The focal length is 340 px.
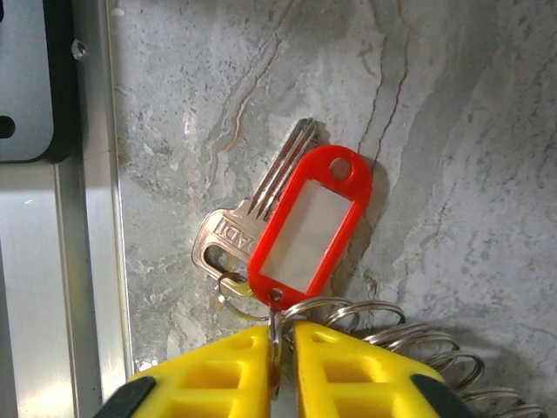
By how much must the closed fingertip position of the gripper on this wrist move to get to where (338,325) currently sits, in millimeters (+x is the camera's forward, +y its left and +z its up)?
(5, -16, 2)

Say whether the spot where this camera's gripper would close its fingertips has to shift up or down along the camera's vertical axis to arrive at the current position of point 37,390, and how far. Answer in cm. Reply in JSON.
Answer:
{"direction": "down", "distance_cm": 2.4}

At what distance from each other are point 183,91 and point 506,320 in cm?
11.2

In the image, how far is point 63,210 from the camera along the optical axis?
4.08 inches

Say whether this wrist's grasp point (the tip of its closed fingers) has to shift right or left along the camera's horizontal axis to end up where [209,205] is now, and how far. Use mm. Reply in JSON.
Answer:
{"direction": "left", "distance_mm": 21}

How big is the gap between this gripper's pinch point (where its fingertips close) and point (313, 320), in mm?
11

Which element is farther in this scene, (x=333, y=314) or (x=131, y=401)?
(x=333, y=314)

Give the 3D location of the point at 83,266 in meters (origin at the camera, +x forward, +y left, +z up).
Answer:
(0.105, 0.061, -0.018)

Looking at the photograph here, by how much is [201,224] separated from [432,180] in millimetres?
66

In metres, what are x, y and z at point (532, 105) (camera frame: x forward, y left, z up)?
(0.089, -0.067, 0.027)

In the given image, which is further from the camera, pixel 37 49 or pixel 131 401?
pixel 37 49

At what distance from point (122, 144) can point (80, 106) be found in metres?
0.017

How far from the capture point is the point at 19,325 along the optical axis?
10.8 centimetres

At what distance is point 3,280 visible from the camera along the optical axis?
0.108 metres

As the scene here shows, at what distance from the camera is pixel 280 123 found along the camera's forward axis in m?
0.095

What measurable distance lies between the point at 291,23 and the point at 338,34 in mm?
13

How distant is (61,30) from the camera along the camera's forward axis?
0.094m

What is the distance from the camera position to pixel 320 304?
96mm

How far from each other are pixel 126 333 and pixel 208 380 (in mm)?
46

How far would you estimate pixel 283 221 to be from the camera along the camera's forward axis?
9.5cm

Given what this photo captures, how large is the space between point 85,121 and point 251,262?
64 mm

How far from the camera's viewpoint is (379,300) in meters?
0.097

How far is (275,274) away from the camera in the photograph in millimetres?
98

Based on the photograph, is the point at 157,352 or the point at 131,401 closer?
the point at 131,401

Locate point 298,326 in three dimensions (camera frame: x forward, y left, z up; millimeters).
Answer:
(87, -5, -30)
